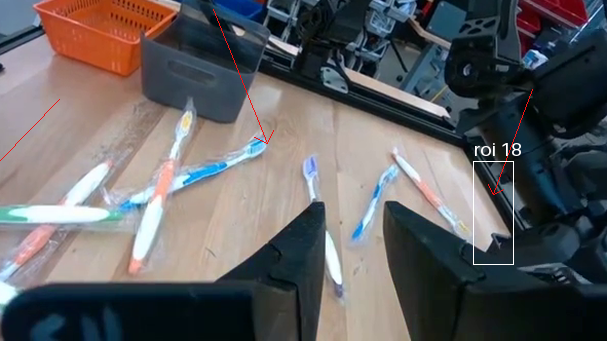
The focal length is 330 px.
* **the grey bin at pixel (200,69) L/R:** left
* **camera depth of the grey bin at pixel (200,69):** 390 mm
